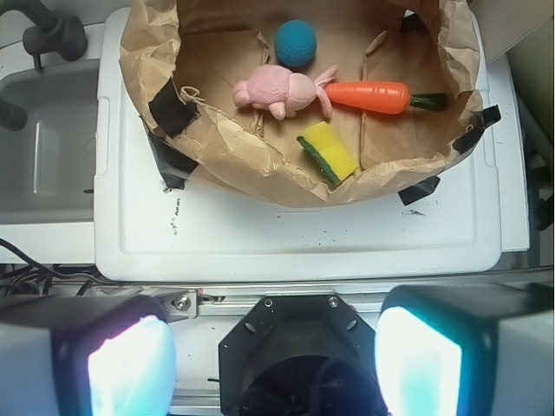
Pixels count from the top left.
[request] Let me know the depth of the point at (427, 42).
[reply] about 26.5 cm
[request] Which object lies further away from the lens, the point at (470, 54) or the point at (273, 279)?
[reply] the point at (273, 279)
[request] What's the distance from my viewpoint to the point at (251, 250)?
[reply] about 28.3 cm
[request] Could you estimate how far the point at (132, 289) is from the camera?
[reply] about 28.7 cm
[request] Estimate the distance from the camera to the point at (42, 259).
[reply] about 29.5 cm
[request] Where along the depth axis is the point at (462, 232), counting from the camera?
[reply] about 27.8 cm
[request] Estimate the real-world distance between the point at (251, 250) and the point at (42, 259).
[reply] about 22.9 cm
